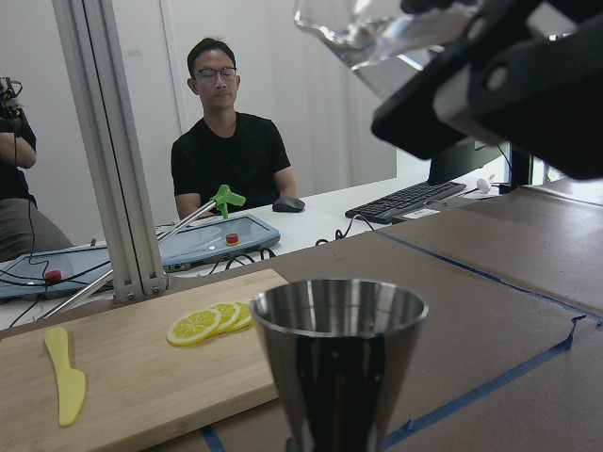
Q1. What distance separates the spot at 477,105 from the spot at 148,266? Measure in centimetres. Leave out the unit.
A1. 52.8

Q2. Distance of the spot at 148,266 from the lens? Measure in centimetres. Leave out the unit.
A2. 58.4

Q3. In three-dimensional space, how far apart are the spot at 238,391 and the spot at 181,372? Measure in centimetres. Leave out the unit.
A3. 6.5

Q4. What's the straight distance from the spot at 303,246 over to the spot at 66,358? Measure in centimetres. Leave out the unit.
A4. 66.2

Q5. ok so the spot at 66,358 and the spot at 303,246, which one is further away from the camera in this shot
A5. spot at 303,246

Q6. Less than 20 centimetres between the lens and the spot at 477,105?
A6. Yes

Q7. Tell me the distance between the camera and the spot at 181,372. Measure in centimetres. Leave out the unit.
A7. 40.0

